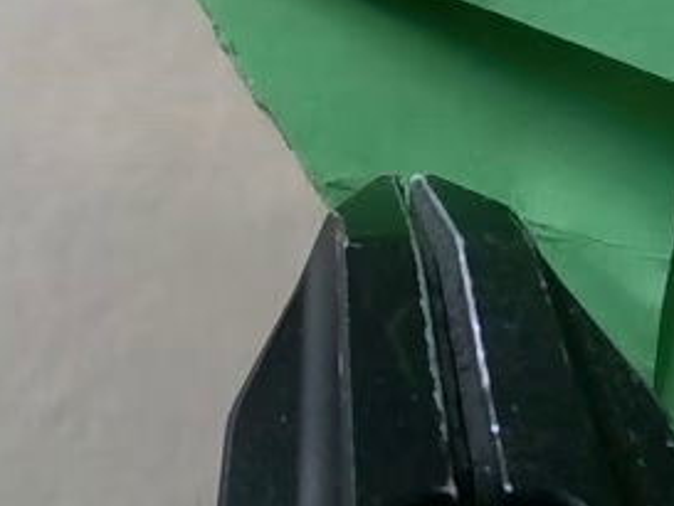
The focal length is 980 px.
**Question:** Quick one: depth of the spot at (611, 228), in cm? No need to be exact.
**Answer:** 10 centimetres

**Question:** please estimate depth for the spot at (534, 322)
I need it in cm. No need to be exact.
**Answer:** 7 centimetres

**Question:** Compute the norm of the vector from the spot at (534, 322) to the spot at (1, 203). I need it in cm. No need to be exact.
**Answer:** 6 centimetres

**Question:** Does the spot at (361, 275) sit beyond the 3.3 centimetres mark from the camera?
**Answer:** yes

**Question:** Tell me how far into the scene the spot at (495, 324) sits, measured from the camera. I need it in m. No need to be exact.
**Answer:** 0.07 metres

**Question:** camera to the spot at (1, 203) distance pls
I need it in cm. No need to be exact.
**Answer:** 11 centimetres

